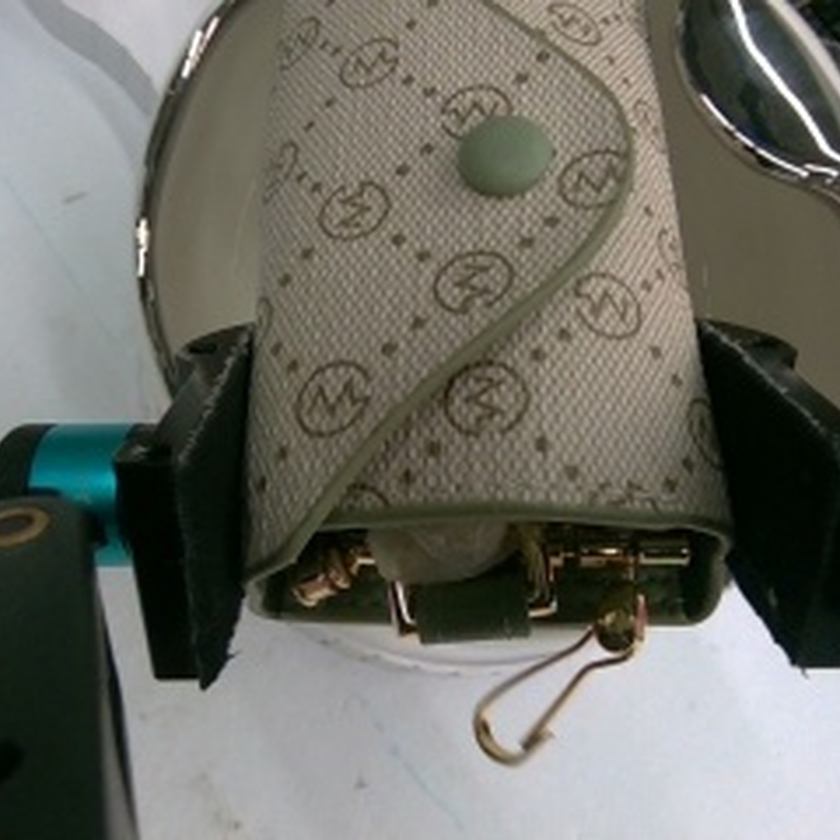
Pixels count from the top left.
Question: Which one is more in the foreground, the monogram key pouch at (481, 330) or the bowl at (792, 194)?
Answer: The monogram key pouch

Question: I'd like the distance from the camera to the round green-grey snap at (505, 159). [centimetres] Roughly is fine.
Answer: 9 cm

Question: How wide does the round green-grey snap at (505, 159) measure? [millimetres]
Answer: 12 mm

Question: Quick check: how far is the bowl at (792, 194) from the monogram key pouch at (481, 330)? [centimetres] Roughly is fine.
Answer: 6 cm

